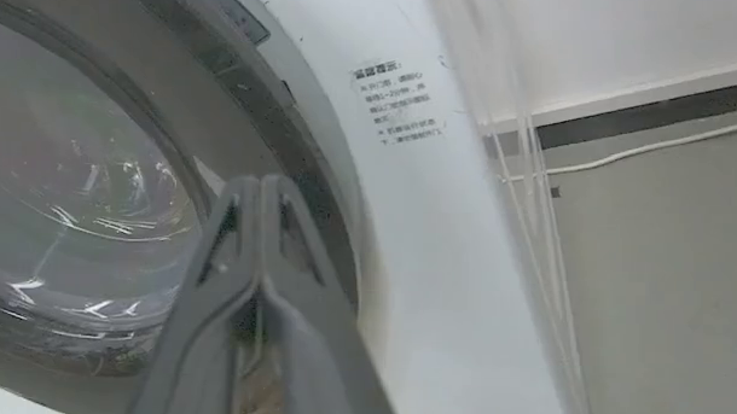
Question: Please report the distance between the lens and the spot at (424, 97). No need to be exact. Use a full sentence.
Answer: Judging by eye, the spot at (424, 97) is 28 centimetres from the camera.

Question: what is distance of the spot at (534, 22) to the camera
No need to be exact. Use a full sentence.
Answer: The photo places the spot at (534, 22) at a depth of 82 centimetres.

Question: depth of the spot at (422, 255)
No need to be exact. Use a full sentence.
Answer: The photo places the spot at (422, 255) at a depth of 35 centimetres.

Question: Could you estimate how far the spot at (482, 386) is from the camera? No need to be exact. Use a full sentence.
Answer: The depth of the spot at (482, 386) is 44 centimetres.

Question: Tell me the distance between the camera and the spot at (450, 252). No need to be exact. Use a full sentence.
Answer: The estimated depth of the spot at (450, 252) from the camera is 35 centimetres.

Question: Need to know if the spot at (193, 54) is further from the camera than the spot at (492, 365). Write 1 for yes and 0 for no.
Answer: 0

